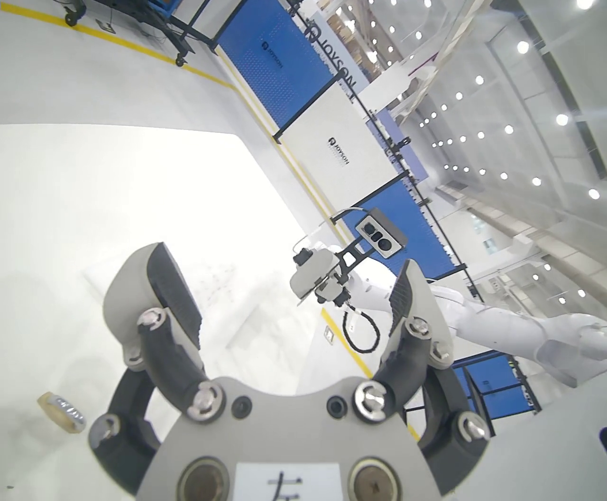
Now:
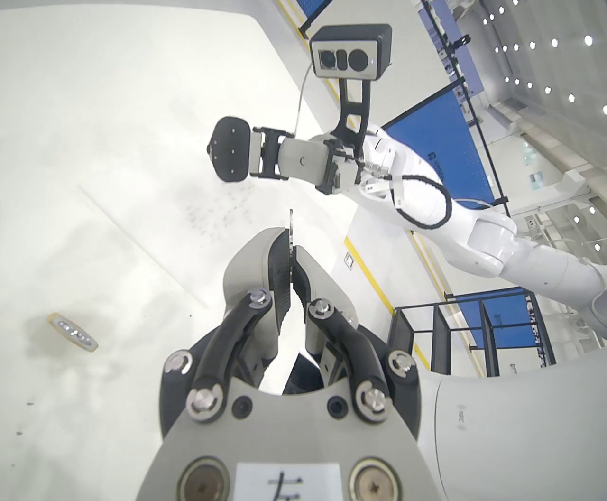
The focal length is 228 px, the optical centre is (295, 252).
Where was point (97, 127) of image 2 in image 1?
[106, 225]
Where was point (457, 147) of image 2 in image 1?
[413, 224]
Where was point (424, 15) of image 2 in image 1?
[370, 125]
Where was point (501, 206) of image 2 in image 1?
[462, 272]
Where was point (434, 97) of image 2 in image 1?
[386, 185]
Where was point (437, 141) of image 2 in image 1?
[395, 219]
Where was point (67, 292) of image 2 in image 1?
[59, 373]
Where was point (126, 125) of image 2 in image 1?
[130, 222]
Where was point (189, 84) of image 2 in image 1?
[185, 189]
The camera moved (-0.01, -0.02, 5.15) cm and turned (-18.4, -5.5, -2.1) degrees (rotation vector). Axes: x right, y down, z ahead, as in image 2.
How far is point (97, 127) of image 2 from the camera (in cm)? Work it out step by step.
Match in image 1: (106, 225)
Lens distortion: too large to triangulate
Estimated depth ≈ 24.5 cm
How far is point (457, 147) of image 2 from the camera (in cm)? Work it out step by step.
Match in image 1: (413, 224)
Lens distortion: too large to triangulate
Estimated depth ≈ 278.7 cm
